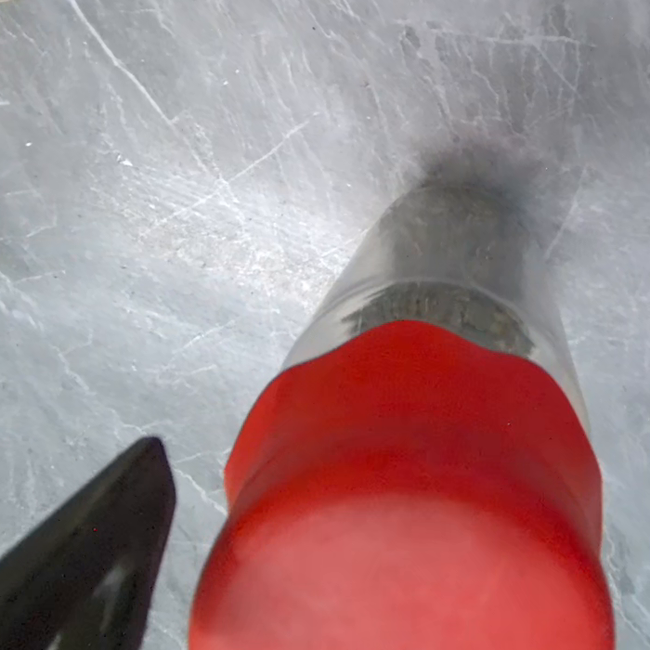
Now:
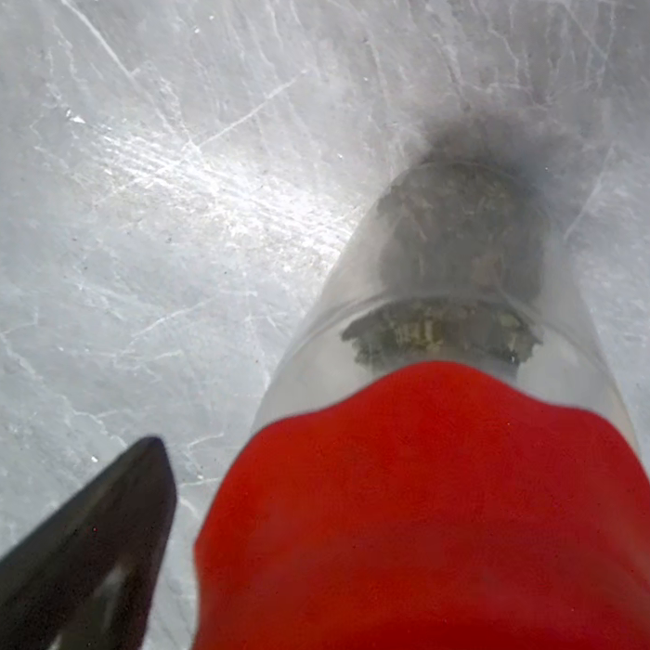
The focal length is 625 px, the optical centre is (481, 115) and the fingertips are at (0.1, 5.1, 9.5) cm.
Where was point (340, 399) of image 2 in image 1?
[323, 356]
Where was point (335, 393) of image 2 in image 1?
[320, 353]
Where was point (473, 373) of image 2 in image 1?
[443, 335]
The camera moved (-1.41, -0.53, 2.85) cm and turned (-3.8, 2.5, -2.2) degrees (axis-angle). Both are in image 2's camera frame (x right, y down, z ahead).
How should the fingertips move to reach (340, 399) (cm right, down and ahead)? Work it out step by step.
Same point in image 1: (323, 356)
Lens distortion: small
With the camera's turn undone = (323, 356) rotated by (3.8, -2.5, 2.2) degrees = (289, 305)
Parallax in y = 305 - 399 = -94 px
Pixels from centre = 305 - 115 = 190 px
Depth = (focal length * move down - pixels from centre * move ahead) / parallax = (625 * (-0.53) - 190 * 2.85) / (-94) = (-331.25 - 541.5) / (-94) = -872.75 / (-94) = 9.3 cm
Right of the camera ≈ -2.1 cm
Down from the camera ≈ 3.9 cm
Offset = (right, down, depth) - fingertips = (-2.1, 3.9, 9.3) - (0.1, 5.1, 9.5) = (-2.2, -1.2, -0.2) cm
Between the fingers? maybe
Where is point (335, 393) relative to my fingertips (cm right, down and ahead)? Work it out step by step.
Same point in image 1: (320, 353)
Lens distortion: small
With the camera's turn undone = (320, 353) rotated by (3.8, -2.5, 2.2) degrees = (286, 303)
Parallax in y = 303 - 393 = -90 px
Pixels from centre = 303 - 115 = 188 px
Depth = (focal length * move down - pixels from centre * move ahead) / parallax = (625 * (-0.53) - 188 * 2.85) / (-90) = (-331.25 - 535.8) / (-90) = -867.05 / (-90) = 9.6 cm
Right of the camera ≈ -2.2 cm
Down from the camera ≈ 4.0 cm
Offset = (right, down, depth) - fingertips = (-2.2, 4.0, 9.6) - (0.1, 5.1, 9.5) = (-2.3, -1.1, 0.1) cm
Between the fingers? maybe
